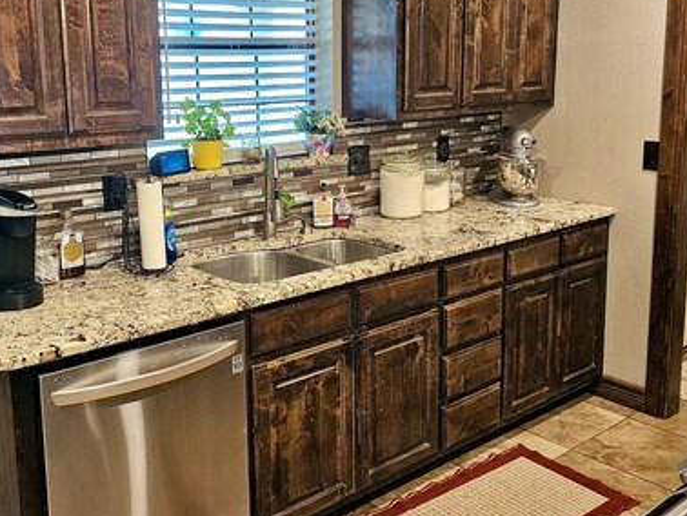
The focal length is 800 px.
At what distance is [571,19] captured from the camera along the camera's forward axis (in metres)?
3.73

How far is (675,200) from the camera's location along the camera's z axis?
3513mm

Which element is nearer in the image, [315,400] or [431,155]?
[315,400]

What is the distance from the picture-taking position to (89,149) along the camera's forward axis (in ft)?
8.51

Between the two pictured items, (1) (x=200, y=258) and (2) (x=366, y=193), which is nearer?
(1) (x=200, y=258)

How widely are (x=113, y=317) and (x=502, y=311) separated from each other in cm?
170

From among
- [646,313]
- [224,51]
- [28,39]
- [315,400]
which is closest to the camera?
[28,39]

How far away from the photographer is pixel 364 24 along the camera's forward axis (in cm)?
330

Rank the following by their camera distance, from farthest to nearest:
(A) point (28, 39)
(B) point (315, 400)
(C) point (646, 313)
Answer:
(C) point (646, 313), (B) point (315, 400), (A) point (28, 39)

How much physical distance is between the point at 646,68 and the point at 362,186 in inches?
53.0

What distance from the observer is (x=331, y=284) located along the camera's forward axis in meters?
2.58

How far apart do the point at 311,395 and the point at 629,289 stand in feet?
6.05

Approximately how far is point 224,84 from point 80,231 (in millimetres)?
877

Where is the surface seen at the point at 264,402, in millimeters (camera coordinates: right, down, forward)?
(-246, 445, 2499)

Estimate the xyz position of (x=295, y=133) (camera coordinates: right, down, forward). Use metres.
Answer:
(-0.21, -0.53, 3.39)

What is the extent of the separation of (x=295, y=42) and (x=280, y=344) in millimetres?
1454

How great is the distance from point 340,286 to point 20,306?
0.99 m

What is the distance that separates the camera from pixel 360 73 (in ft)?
11.0

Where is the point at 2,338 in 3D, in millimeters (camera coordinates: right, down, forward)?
(-866, 205, 2015)

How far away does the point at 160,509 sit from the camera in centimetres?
229

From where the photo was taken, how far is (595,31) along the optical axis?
3655 millimetres

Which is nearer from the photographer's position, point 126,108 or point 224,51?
point 126,108

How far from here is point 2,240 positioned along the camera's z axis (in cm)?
216
